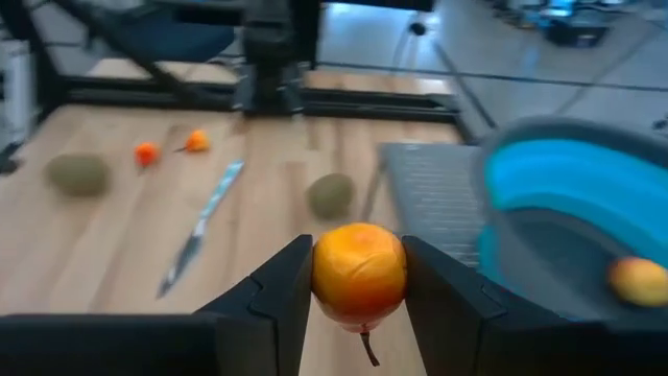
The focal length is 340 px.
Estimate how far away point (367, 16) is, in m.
3.62
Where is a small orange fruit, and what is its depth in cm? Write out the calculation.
Position in the image: (358, 280)
Edges: (339, 323), (377, 226)
Size in the image = sqrt((377 - 339)^2 + (323 - 226)^2) = 104 px
Actual size ≈ 3.1 cm
Depth = focal length * actual size / size in the image = 340 * 3.1 / 104 = 10.1 cm
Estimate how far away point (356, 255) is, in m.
0.10
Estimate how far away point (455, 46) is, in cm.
327.4
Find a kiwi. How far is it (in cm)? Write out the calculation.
Position in the image: (77, 171)
Edges: (77, 154), (77, 195)
Size in the image = 195 - 154 = 41 px
Actual size ≈ 5.4 cm
Depth = focal length * actual size / size in the image = 340 * 5.4 / 41 = 44.8 cm
